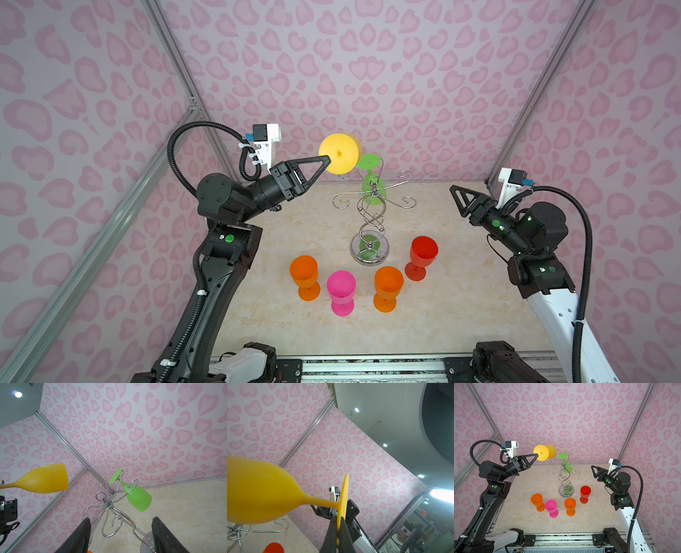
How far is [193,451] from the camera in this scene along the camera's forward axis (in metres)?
0.43

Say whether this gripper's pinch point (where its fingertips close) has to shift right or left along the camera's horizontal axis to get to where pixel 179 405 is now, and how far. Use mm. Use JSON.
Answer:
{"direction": "right", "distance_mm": 263}

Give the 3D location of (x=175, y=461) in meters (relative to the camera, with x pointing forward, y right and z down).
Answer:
(0.513, 0.350, -0.034)

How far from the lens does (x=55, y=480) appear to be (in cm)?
28.8

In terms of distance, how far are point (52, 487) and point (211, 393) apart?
0.59 meters

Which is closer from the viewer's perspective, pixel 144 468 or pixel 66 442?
pixel 144 468

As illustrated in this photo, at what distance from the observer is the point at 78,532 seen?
0.246ft

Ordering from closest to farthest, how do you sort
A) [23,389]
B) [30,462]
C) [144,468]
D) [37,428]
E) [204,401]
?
[204,401] < [144,468] < [30,462] < [37,428] < [23,389]

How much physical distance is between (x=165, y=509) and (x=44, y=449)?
3.124ft

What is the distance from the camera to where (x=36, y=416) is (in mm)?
821

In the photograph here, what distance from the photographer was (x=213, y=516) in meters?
0.34

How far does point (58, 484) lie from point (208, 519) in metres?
0.56

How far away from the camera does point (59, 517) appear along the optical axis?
0.76m

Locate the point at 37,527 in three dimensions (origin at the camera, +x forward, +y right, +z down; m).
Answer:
(0.678, -0.506, 0.377)

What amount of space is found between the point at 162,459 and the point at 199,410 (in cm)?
26.0

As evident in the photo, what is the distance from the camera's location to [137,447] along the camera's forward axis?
0.58 m

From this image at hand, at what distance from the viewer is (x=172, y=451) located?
1.603 ft

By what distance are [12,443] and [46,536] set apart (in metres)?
0.64

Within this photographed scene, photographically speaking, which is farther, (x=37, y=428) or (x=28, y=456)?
(x=37, y=428)

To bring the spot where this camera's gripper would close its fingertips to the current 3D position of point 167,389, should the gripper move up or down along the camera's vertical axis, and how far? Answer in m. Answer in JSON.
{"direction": "up", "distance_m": 0.339}

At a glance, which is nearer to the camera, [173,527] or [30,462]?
[173,527]

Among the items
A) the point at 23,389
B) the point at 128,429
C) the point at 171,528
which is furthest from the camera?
the point at 23,389

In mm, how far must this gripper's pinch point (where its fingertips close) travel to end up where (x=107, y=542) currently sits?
661

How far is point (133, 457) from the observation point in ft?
2.12

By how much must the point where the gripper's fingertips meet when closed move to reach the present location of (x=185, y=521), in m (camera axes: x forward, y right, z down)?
(0.304, 0.311, 0.170)

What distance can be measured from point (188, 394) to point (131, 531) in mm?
671

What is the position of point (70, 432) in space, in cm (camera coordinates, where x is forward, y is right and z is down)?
(80.8, -34.6, -27.1)
